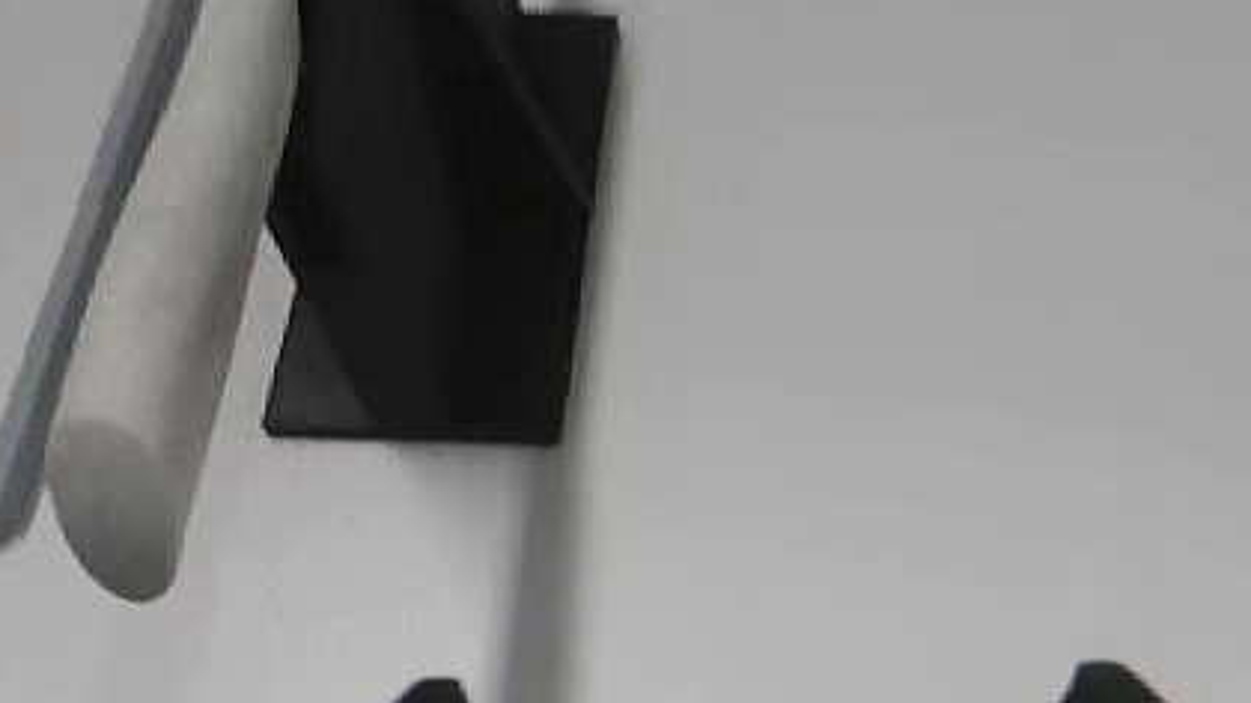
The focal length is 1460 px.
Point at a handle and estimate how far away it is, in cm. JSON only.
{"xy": [177, 302], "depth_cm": 23.1}
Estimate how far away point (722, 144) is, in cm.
43.7
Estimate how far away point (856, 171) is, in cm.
43.2
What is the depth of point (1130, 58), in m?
0.453
